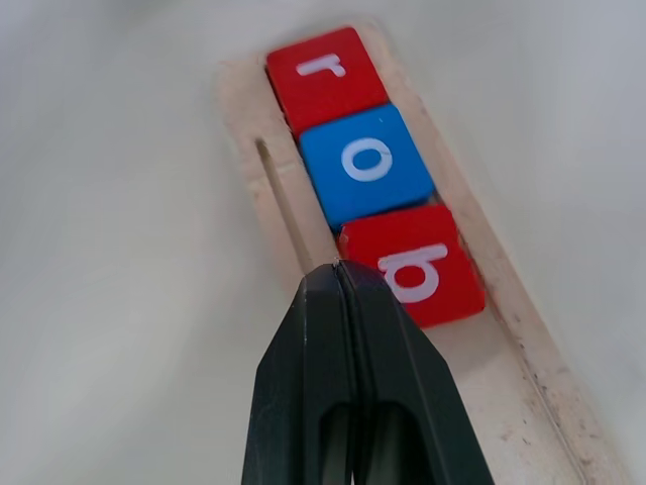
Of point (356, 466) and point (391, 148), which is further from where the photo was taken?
point (391, 148)

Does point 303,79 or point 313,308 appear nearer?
point 313,308

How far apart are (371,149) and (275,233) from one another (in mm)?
40

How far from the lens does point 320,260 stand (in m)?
0.119

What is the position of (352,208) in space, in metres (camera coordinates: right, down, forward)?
(0.011, -0.010, 0.117)

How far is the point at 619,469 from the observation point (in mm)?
97

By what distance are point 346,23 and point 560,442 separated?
0.499 feet

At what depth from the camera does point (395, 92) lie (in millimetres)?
137

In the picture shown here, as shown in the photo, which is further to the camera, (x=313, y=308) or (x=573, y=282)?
(x=573, y=282)

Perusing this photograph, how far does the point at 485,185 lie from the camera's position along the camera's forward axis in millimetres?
127

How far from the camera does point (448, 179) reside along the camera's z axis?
12.7cm

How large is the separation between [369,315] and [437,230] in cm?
5.0

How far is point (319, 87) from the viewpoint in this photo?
0.428 ft

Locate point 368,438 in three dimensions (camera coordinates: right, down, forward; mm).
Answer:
(8, 30, 60)

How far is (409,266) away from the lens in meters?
0.104

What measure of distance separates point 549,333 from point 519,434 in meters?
0.028

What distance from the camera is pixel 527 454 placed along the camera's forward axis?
99 mm

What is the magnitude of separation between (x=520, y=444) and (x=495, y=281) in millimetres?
43

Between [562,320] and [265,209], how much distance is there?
9.3 cm

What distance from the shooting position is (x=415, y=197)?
119 millimetres

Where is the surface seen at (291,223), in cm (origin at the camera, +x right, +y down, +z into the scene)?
(-0.8, -0.6, 12.7)
